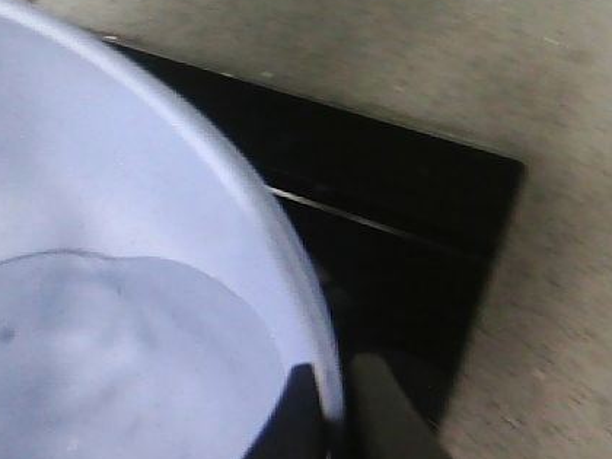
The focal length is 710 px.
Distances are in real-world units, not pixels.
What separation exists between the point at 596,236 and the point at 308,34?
0.202 metres

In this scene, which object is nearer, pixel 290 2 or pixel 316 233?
pixel 316 233

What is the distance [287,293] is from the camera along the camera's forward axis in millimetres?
117

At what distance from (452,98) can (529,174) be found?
0.061 metres

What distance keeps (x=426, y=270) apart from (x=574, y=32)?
0.504ft

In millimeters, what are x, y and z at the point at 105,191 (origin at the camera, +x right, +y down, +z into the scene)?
(-41, -8, 148)

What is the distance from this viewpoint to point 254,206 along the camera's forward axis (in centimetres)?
11.1

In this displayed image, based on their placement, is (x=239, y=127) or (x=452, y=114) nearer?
(x=452, y=114)

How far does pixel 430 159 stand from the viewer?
0.376 metres

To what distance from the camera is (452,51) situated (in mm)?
396

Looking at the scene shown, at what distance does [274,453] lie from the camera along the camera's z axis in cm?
8.5

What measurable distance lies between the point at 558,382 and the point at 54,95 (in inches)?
10.73

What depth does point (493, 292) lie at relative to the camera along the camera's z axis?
351mm

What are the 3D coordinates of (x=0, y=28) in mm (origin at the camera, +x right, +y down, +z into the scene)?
(-50, -33, 120)

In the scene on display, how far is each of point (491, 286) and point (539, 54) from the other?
0.430ft

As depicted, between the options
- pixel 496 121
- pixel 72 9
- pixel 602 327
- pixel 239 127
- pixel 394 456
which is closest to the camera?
pixel 394 456

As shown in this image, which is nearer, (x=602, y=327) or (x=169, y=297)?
(x=169, y=297)

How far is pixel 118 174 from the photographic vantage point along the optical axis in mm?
143

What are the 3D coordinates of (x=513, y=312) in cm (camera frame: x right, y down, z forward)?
(10.2, 4.1, 34.6)

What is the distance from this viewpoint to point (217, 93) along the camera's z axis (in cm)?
42.3

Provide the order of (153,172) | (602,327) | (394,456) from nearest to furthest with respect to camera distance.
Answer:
(394,456), (153,172), (602,327)

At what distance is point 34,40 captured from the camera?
0.398 ft

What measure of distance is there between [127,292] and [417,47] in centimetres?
29.2
